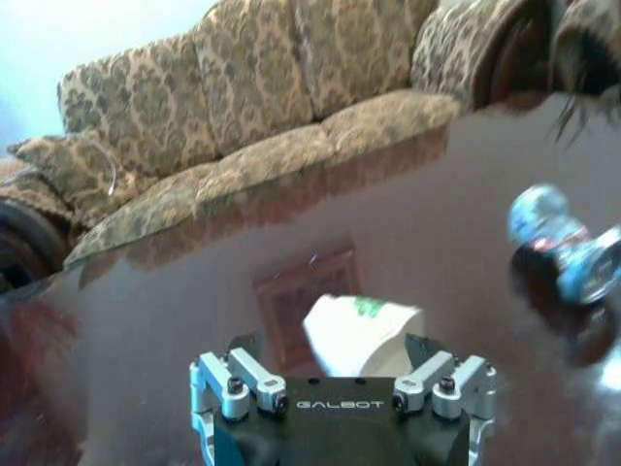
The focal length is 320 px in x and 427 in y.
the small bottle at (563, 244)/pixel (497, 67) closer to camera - the small bottle at (563, 244)
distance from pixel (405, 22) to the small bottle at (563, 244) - 1.58 metres
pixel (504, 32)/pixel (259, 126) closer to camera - pixel (504, 32)
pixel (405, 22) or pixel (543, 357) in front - pixel (543, 357)
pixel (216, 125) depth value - 1.69 metres
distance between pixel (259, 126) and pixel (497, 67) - 1.10 metres
